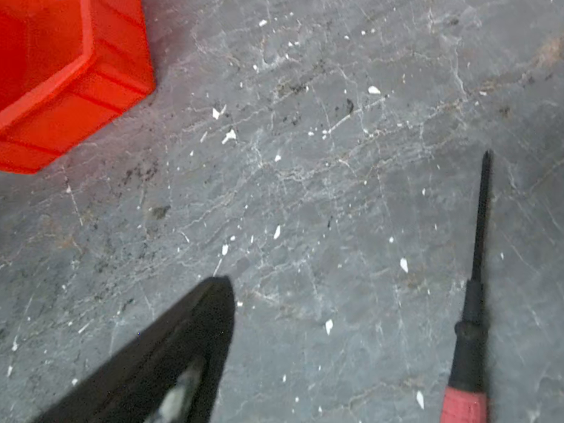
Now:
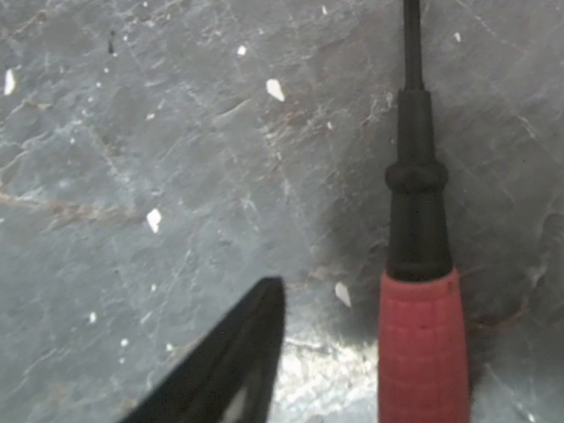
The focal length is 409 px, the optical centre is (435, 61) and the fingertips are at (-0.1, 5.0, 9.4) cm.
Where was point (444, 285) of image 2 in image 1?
[477, 398]
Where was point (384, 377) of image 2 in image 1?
out of view
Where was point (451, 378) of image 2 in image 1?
out of view
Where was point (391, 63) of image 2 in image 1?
[465, 263]
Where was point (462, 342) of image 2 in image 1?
out of view
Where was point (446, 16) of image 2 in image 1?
[497, 242]
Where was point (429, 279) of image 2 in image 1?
[469, 391]
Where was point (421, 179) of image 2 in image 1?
[473, 333]
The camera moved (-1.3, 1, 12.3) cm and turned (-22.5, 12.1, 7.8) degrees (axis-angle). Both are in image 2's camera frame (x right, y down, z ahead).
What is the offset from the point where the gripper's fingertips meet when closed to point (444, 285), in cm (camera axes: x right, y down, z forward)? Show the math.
Same point in image 1: (477, 398)
Lens distortion: small, but non-square pixels can throw off triangulation
Estimated depth ~ 9.4 cm
Right of the camera ~ 0.2 cm
Down from the camera ~ 4.8 cm
Offset = (right, down, depth) - fingertips = (0.2, 4.8, 9.4) - (-0.1, 5.0, 9.4) = (0.3, -0.2, 0.0) cm
Would closing now pinch that exact spot? yes
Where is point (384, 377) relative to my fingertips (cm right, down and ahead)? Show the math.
Same point in image 1: out of view, so can't triangulate
Estimated depth ~ 9.1 cm
Right of the camera ~ -1.1 cm
Down from the camera ~ 6.6 cm
Offset = (right, down, depth) - fingertips = (-1.1, 6.6, 9.1) - (-0.1, 5.0, 9.4) = (-1.0, 1.6, -0.3) cm
Would closing now pinch that exact spot? maybe
